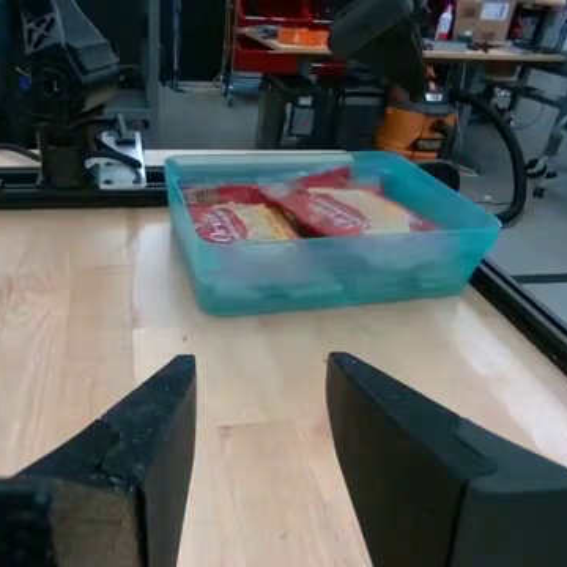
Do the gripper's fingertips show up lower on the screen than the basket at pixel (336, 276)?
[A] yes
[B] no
A
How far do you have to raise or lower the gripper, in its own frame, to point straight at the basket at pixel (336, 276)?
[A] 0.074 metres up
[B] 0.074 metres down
B
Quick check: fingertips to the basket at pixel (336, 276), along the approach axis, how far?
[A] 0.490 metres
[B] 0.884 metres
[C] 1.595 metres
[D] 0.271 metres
D
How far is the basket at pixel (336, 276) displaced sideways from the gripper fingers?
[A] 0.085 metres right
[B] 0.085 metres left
A
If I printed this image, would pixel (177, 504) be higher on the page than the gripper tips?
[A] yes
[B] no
B
